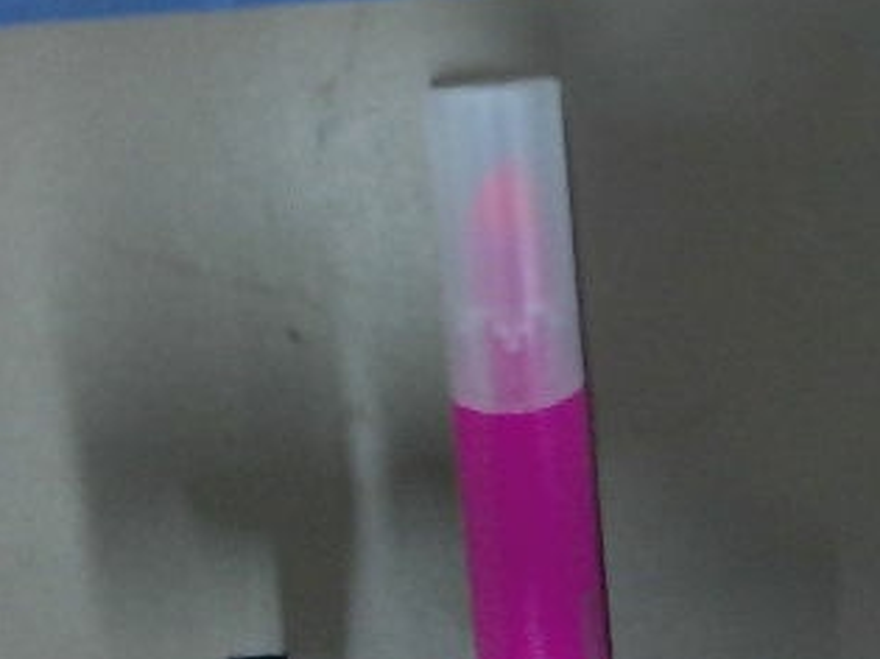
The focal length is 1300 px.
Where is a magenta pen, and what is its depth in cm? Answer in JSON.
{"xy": [526, 459], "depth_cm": 15.0}
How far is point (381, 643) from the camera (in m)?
0.16
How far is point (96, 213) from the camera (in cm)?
15.4
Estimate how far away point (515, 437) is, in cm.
15.0
